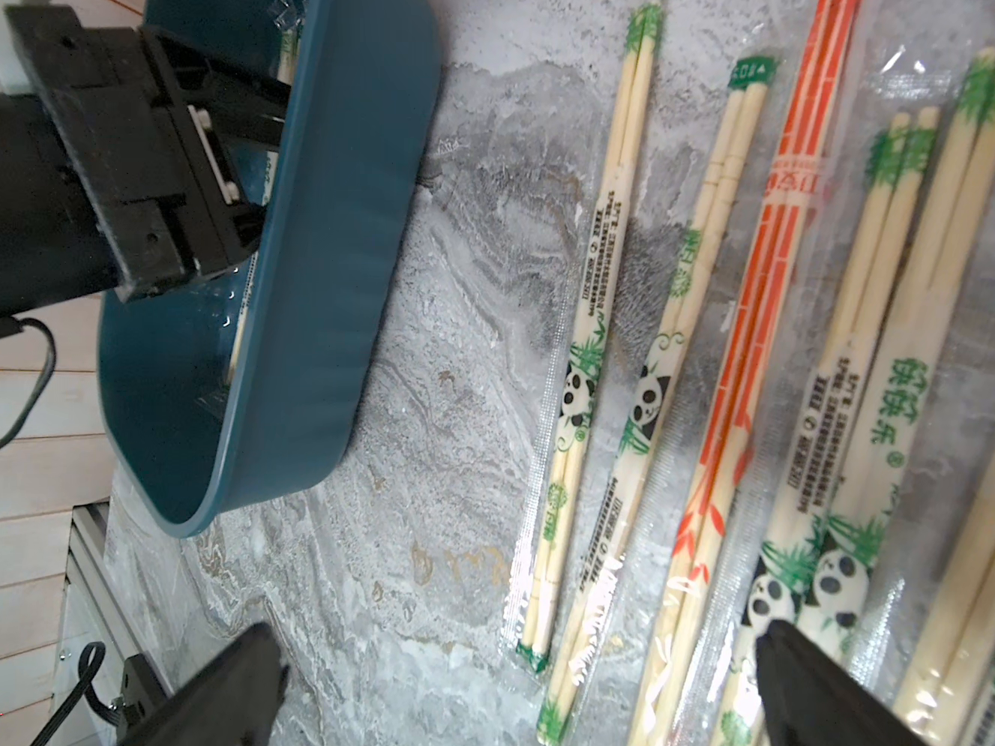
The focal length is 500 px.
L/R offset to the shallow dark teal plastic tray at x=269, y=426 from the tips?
9.9 cm to the left
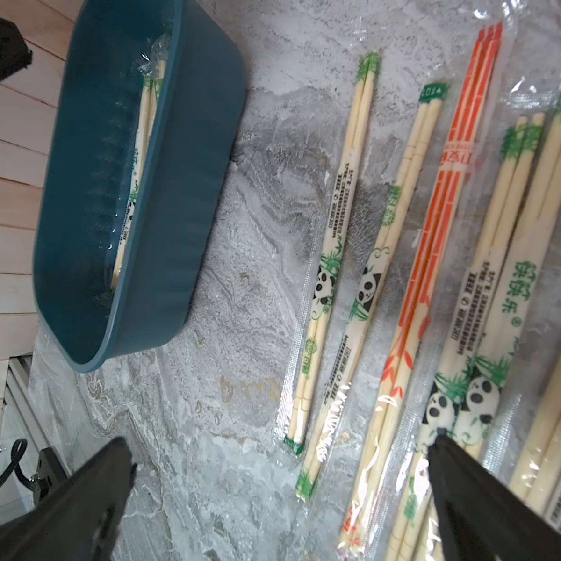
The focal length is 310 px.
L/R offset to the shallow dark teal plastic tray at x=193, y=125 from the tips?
5.4 cm to the left
